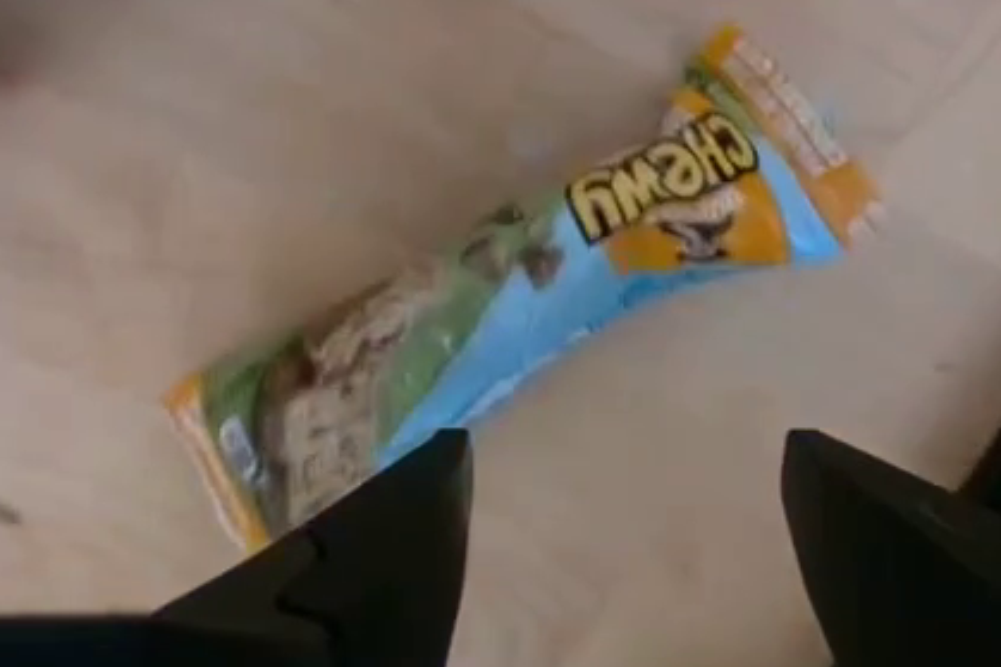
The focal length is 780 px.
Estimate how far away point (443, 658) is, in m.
0.09
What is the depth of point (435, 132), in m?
0.14
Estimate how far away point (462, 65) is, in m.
0.13
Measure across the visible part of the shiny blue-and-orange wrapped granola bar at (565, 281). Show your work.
Physical span ≈ 13.7 cm
Edges: (218, 507), (821, 115)
Apparent span = sqrt((821 - 218)^2 + (507 - 115)^2) = 719 px
